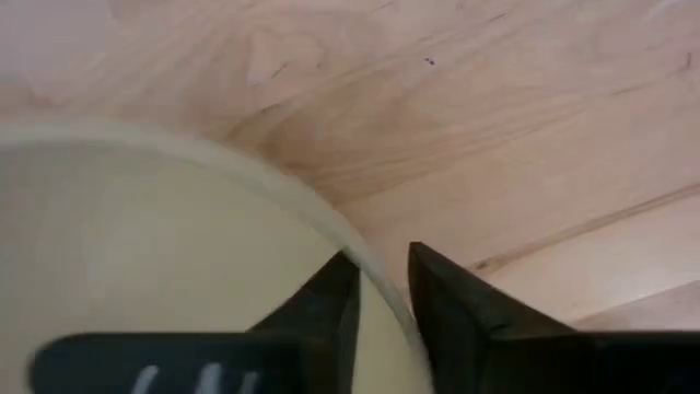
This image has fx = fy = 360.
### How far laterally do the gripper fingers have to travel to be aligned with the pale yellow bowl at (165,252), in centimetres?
8.4 centimetres left

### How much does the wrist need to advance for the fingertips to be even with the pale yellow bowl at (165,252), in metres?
0.027 metres

